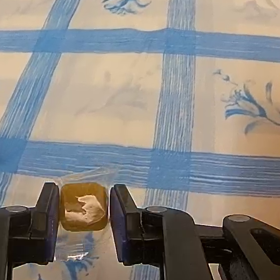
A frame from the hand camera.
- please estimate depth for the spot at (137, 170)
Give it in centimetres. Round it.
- ~24 centimetres
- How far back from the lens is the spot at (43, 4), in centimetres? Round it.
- ~35 centimetres
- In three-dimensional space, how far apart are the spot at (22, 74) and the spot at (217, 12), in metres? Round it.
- ~0.18 metres
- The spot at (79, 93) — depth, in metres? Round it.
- ~0.28 metres
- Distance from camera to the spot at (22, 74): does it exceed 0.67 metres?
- nope
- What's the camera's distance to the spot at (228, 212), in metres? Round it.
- ~0.22 metres
